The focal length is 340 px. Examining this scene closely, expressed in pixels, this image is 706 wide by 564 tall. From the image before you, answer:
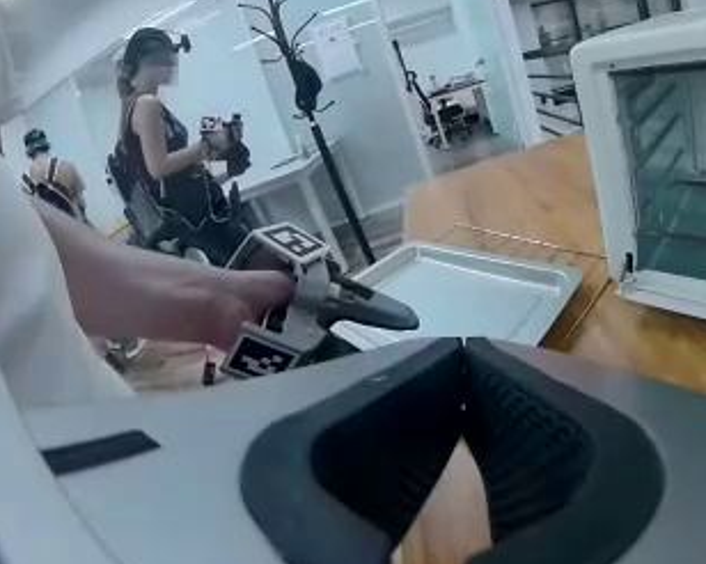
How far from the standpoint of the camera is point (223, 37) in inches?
102.18

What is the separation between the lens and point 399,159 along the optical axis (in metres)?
2.936

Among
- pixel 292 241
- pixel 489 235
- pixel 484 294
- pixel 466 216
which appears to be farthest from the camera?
pixel 466 216

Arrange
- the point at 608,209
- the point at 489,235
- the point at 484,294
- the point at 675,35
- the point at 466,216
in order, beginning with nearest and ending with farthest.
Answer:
the point at 675,35
the point at 608,209
the point at 484,294
the point at 489,235
the point at 466,216

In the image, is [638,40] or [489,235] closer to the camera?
[638,40]

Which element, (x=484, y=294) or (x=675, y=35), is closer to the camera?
(x=675, y=35)

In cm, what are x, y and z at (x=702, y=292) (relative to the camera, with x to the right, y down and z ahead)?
(31.1, 3.6, 22.3)

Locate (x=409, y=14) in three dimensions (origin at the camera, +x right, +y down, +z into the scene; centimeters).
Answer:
(37.1, -238.3, 251.0)

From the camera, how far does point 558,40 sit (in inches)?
126.95

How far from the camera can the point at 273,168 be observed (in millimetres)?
2855

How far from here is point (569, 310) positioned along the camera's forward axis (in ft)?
1.127

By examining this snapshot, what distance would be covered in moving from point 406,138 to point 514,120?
39.53 inches

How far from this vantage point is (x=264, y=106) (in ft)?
9.415

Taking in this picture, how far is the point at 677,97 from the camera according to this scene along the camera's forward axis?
0.256m

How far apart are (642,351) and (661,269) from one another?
0.094m

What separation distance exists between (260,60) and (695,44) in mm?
3238

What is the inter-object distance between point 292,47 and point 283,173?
3.232 feet

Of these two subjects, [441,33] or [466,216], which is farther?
[441,33]

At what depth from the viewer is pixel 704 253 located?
0.243m

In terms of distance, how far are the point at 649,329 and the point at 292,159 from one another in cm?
288.0

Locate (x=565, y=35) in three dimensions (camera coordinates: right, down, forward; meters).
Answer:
(2.688, -3.190, 3.166)

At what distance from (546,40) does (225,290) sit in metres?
5.004

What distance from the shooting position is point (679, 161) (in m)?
0.293
